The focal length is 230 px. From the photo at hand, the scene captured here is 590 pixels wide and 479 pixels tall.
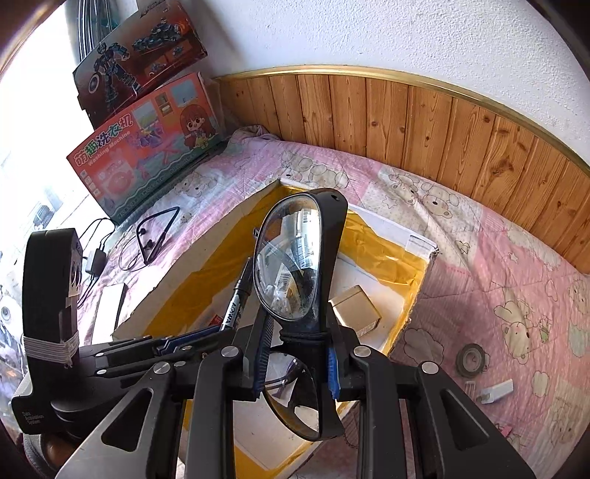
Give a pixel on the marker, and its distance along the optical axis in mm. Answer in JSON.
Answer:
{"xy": [235, 299], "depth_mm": 185}

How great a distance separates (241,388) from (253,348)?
0.75 inches

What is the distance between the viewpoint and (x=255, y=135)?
63.3 centimetres

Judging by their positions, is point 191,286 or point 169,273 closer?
point 169,273

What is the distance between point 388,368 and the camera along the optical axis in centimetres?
6.7

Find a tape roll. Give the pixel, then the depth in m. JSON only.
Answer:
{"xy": [470, 359], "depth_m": 0.208}

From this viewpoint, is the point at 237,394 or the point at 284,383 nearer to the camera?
the point at 237,394

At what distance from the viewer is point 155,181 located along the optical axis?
0.60 meters

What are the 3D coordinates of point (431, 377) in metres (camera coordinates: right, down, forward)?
(0.048, 0.045, 0.060)

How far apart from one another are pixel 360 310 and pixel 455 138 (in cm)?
38.5

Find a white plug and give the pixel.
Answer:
(496, 392)

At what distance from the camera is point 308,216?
0.339 feet

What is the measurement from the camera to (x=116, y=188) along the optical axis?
1.642ft

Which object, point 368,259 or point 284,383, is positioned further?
point 368,259

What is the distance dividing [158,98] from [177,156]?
0.21 meters

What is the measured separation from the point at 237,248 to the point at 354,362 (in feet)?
0.83

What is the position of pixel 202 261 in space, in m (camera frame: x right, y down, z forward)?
(-0.115, 0.014, 0.265)

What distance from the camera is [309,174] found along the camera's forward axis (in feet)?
1.62

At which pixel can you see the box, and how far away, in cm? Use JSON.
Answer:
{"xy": [386, 250], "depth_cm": 25.4}

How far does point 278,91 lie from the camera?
499 millimetres

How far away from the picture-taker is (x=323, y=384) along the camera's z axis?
0.09 metres
